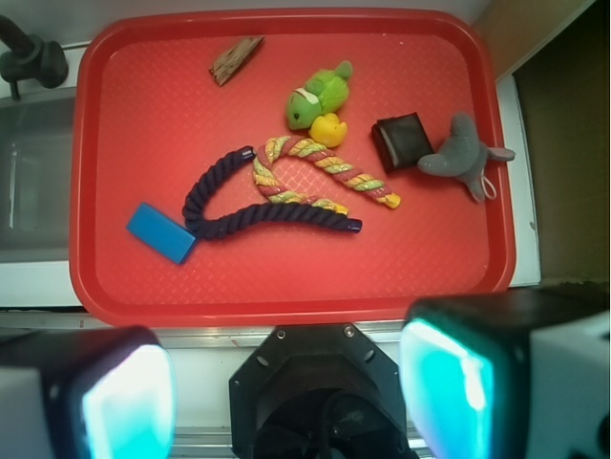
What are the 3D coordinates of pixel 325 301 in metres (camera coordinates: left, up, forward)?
(-0.032, -0.061, 0.286)

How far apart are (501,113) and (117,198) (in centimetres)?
39.1

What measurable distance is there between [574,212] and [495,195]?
0.071 m

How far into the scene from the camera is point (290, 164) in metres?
0.295

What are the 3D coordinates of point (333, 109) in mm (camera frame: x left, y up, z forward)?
(-39, 113, 283)

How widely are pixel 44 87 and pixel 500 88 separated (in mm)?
472

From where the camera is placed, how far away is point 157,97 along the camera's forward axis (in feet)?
0.976

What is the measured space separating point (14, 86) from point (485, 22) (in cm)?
48.6

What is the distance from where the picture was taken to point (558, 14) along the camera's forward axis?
211 mm

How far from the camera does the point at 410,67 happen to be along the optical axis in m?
0.308

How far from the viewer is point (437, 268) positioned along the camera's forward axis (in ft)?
0.963

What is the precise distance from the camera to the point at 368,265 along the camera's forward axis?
291 mm

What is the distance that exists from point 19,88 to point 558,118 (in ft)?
1.760

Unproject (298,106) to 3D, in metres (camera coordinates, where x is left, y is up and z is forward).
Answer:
(-0.007, 0.109, 0.269)

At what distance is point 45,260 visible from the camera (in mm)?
284

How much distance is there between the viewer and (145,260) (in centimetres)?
28.5

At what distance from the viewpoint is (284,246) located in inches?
11.39

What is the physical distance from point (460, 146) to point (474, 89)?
95 mm
